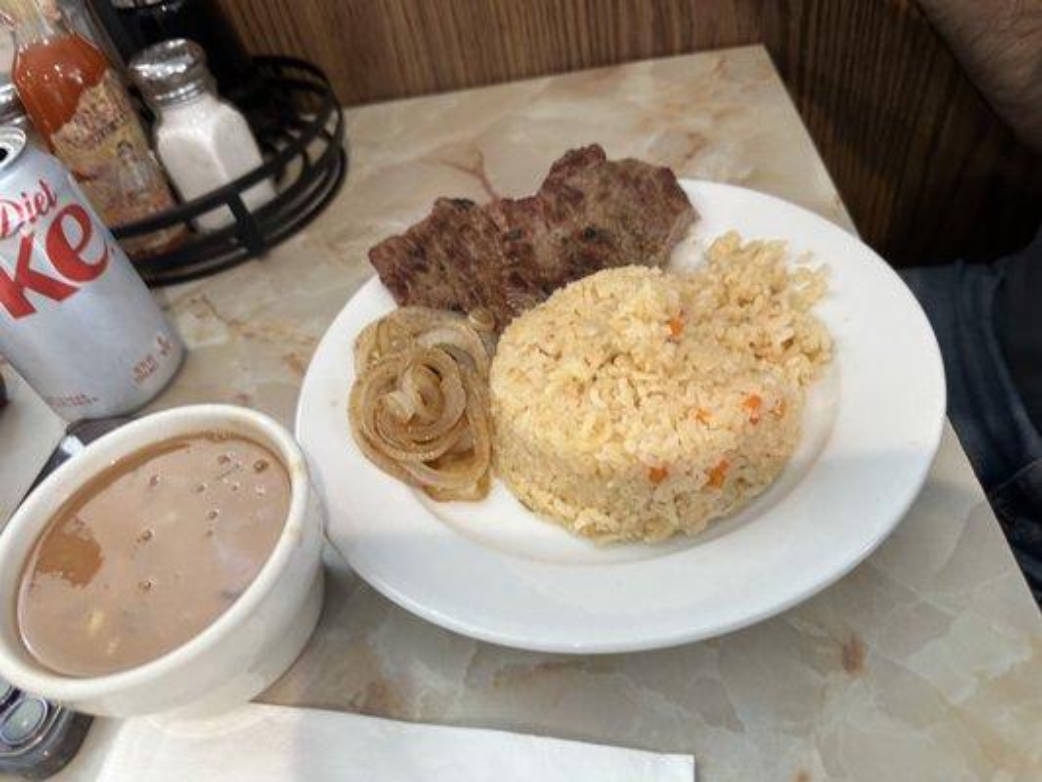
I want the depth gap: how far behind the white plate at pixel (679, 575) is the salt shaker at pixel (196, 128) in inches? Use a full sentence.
From the viewpoint, the salt shaker at pixel (196, 128) is farther than the white plate at pixel (679, 575) by approximately 8.0 in.
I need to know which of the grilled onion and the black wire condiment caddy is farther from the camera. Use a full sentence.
Of the two, the grilled onion and the black wire condiment caddy, the farther is the black wire condiment caddy.
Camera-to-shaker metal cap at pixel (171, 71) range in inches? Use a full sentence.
Measured from the camera, the shaker metal cap at pixel (171, 71) is 24.2 in away.
